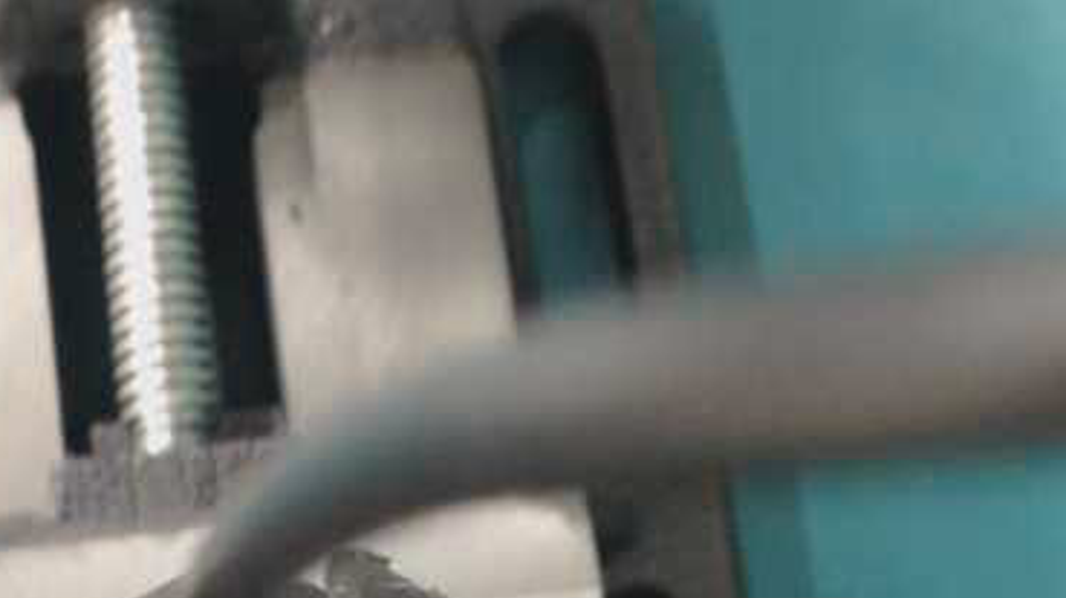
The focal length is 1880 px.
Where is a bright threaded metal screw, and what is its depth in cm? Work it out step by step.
Position in the image: (163, 333)
Opposite edges: (103, 229), (195, 219)
Span in pixels = √((195 − 103)² + (229 − 219)²) = 93 px
Actual span ≈ 1.2 cm
Distance = focal length × actual span ÷ span in pixels = 1880 × 1.2 ÷ 93 = 24.3 cm
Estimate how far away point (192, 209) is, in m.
0.251
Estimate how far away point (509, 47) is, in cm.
30.0
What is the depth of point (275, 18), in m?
0.269
